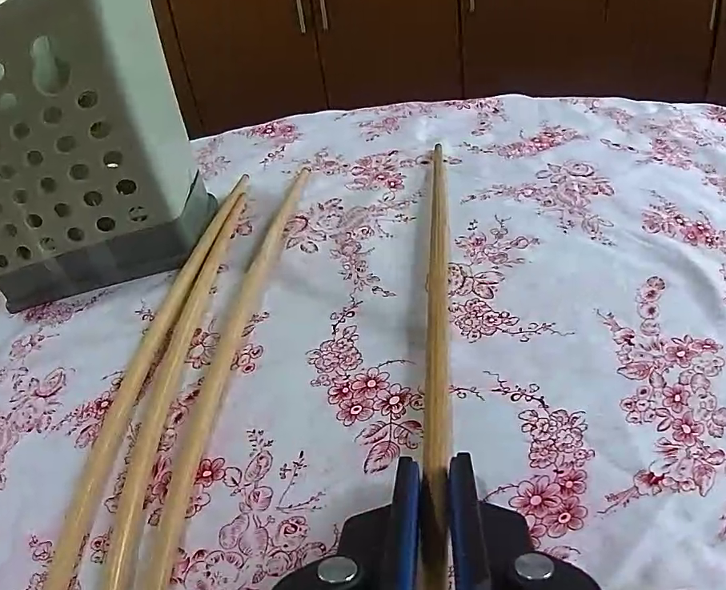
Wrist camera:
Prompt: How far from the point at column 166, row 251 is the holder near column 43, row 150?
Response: around 2.9 in

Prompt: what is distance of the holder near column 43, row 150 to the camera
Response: around 6.5 in

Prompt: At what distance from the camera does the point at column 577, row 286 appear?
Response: around 6.6 in

